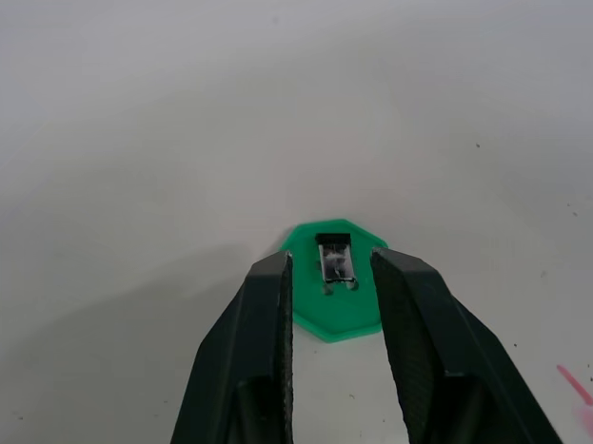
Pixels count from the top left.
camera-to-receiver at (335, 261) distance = 13.7 cm
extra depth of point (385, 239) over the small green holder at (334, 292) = 2.1 cm
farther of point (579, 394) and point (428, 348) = point (579, 394)
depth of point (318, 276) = 13.6 cm
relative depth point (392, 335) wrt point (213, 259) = -5.7 cm
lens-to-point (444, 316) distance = 6.6 cm
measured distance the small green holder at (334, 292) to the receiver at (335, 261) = 1.1 cm
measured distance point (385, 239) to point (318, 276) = 3.6 cm
